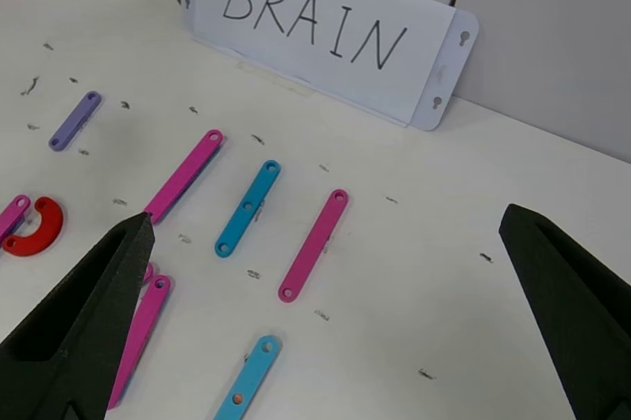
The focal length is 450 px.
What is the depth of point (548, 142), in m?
0.473
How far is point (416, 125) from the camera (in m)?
0.490
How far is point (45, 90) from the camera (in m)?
0.557
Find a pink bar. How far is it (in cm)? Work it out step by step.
Position in the image: (336, 203)
Edge pixels: (283, 301), (342, 190)
Size in the image = √((342 − 283)² + (301 − 190)²) = 126 px
Real size ≈ 13.0 cm
Distance from the camera = focal length × real size / size in the image = 450 × 13.0 / 126 = 46.4 cm
